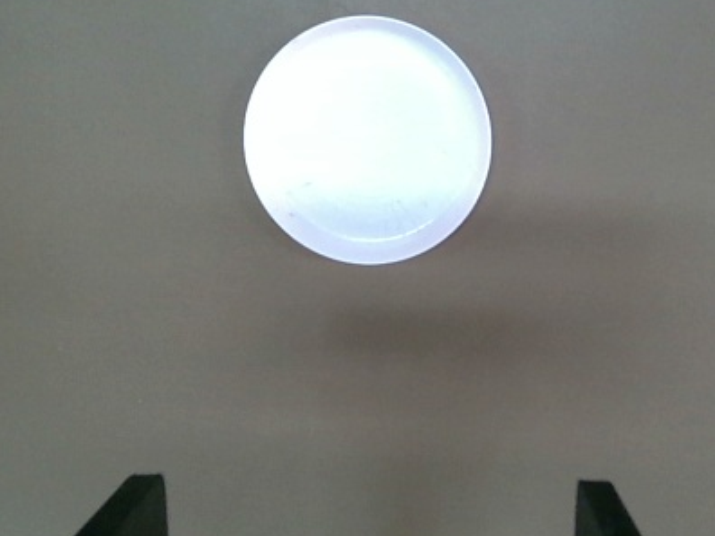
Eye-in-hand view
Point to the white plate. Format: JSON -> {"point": [367, 141]}
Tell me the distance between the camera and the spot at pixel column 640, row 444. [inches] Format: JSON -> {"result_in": 22.9}
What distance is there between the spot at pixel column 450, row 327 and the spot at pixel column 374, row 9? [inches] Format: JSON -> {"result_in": 10.1}
